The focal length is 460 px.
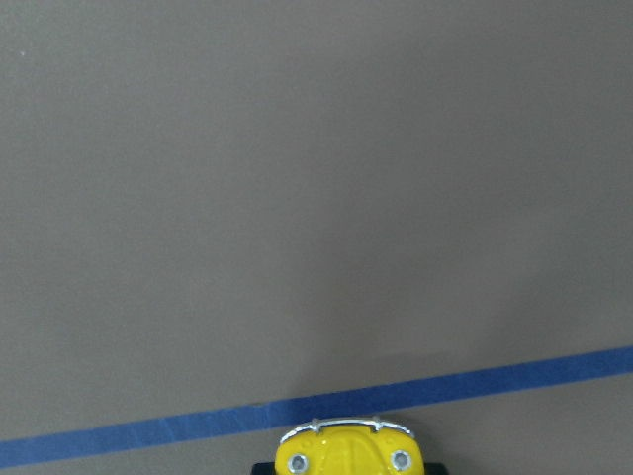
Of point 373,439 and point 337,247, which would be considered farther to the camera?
point 337,247

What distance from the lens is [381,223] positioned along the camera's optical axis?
0.158 meters

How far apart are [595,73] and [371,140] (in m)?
0.079

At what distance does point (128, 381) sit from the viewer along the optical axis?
0.162m

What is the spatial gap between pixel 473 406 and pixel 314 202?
0.095 m

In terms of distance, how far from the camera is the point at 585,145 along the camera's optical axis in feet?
0.517

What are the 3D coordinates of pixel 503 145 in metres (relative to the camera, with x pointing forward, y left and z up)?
(0.157, -0.064, 0.032)

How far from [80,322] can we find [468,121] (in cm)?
14.9

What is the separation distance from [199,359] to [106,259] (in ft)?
0.154

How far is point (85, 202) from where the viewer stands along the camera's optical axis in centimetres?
15.3

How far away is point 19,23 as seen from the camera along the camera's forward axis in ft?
0.474

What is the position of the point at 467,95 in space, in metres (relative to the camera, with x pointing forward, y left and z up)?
(0.154, -0.050, 0.048)

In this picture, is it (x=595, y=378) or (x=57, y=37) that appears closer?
(x=57, y=37)

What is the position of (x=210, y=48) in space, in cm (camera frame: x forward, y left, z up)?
(14.8, 3.4, 6.1)

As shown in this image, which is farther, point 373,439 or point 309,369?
point 309,369

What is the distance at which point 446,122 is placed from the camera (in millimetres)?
155

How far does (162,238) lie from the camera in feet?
0.511

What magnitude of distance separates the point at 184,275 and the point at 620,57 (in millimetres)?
166

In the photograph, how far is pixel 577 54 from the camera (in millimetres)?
153

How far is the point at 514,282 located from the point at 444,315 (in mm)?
27

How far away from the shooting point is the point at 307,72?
15.0 centimetres
